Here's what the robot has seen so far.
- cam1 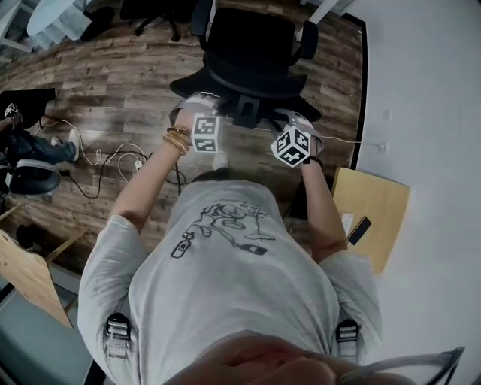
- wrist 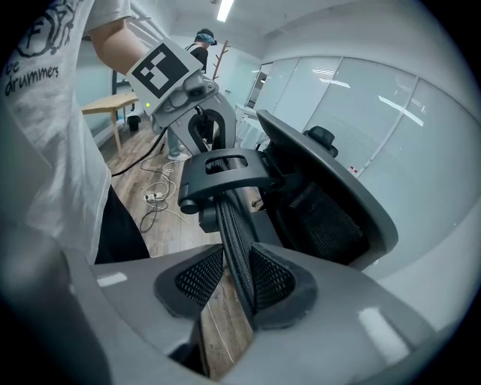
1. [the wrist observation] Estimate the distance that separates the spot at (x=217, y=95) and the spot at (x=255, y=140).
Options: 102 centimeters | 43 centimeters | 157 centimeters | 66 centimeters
157 centimeters
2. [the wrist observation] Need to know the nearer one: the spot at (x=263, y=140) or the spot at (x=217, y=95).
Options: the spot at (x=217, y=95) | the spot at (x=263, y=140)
the spot at (x=217, y=95)
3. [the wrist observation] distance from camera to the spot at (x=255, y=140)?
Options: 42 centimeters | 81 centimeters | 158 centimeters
158 centimeters
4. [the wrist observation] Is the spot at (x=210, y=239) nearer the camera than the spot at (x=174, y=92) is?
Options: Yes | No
No
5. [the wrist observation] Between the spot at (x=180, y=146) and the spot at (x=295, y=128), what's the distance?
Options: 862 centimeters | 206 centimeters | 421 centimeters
206 centimeters
